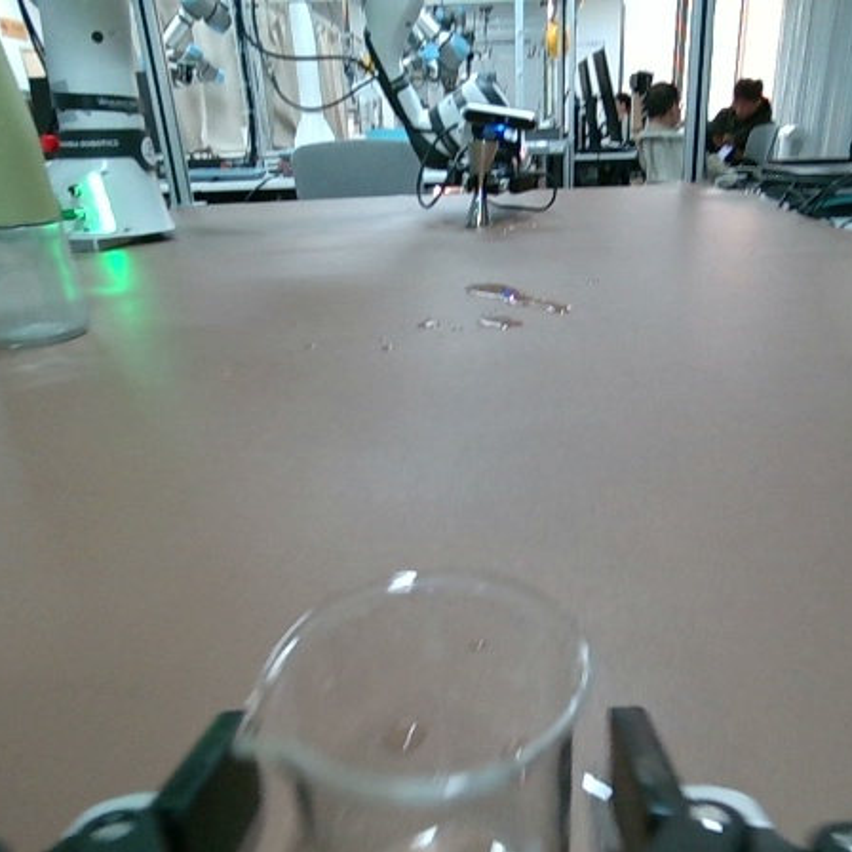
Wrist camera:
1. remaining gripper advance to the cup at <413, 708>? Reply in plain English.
1.0 inches more.
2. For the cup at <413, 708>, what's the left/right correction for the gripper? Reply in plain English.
Best guess: 0.3 inches to the left.
